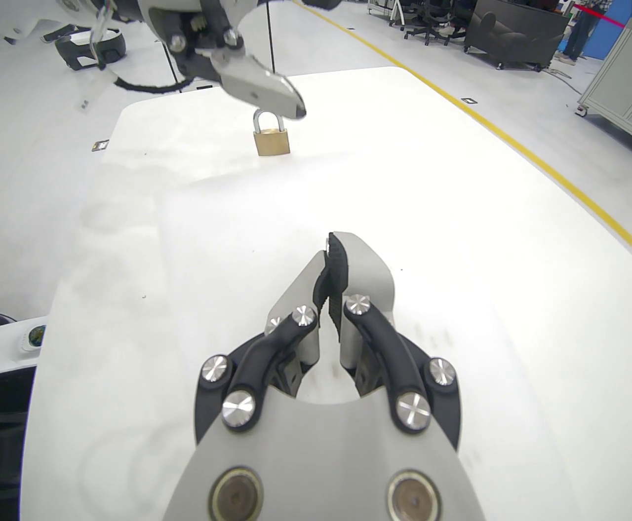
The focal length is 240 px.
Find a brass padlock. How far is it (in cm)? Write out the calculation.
Pixel: (270, 141)
Edges: (254, 134), (285, 129)
Apparent size = sqrt((285 - 254)^2 + (134 - 129)^2) = 31 px
True size: about 4.2 cm
Distance from the camera = focal length * true size / apparent size = 240 * 4.2 / 31 = 32.5 cm
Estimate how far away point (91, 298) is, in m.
0.20
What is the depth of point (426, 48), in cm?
312.7
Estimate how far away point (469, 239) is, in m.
0.25
